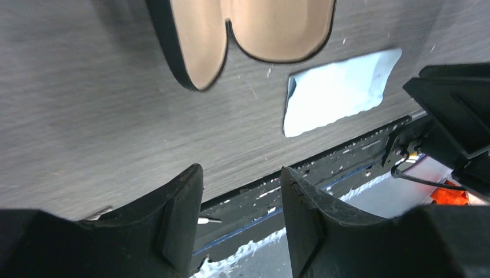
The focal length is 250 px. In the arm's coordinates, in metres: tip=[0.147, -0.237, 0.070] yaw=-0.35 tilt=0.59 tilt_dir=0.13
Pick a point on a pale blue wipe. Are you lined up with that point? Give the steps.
Pale blue wipe: pixel (336, 90)
Going straight down, the gripper lands at: (202, 126)
Error right in the image ≈ 0.138 m
Error up in the image ≈ 0.001 m
Image right, in the arm's axes = (cos(yaw), sin(yaw)) = (cos(-0.35), sin(-0.35)) = (0.939, -0.343)
Image up, in the arm's axes = (-sin(yaw), cos(yaw)) = (0.343, 0.939)
Move = error right × image right + error up × image up = 0.138 × (0.939, -0.343) + 0.001 × (0.343, 0.939) = (0.130, -0.046) m
New position = tip + move = (0.147, -0.237) + (0.130, -0.046) = (0.277, -0.283) m
Distance to move = √(0.130² + (-0.046)²) = 0.138 m
Lined up (within 0.02 m)? 0.138 ≥ 0.02, so no
